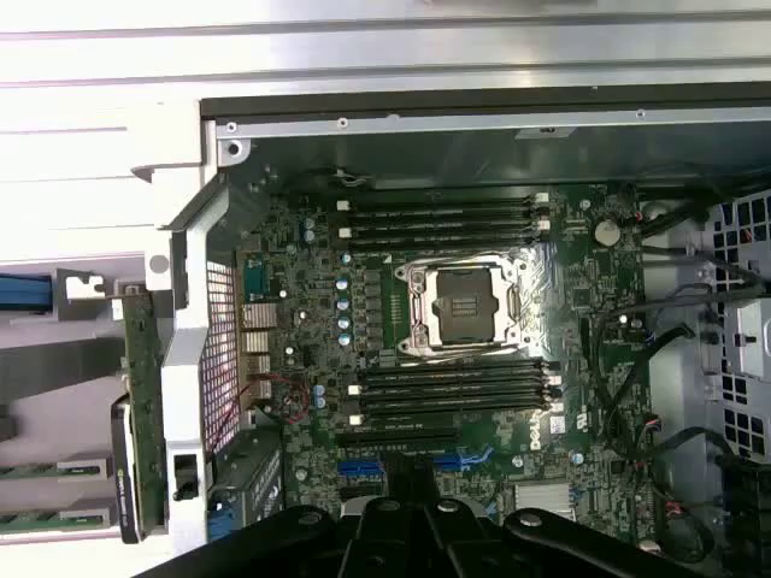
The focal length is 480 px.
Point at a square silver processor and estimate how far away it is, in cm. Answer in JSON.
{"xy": [464, 300], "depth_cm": 35.9}
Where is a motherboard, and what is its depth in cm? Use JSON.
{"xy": [416, 322], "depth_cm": 35.7}
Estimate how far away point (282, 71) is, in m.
0.382
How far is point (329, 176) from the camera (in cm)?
29.8
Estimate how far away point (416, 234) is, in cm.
36.1
